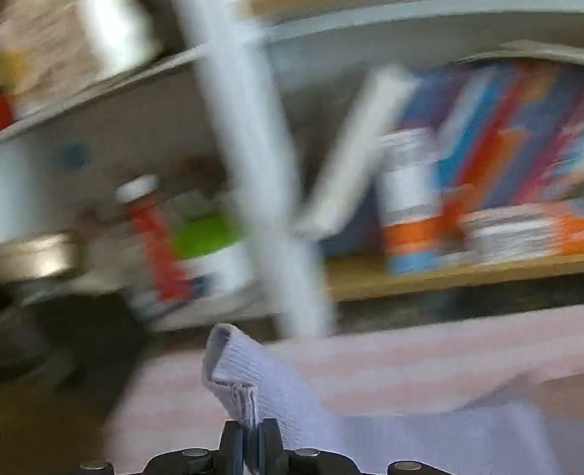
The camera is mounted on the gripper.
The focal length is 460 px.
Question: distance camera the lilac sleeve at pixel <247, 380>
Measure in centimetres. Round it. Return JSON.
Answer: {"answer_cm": 16}

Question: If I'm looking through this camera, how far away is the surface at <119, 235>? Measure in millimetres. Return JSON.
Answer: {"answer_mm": 637}

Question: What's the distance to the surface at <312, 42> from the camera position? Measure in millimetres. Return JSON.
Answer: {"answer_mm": 631}

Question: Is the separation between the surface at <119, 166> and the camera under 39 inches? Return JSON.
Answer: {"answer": true}

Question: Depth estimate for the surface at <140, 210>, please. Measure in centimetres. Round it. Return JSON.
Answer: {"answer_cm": 47}

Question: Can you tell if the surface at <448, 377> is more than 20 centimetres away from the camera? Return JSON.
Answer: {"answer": true}

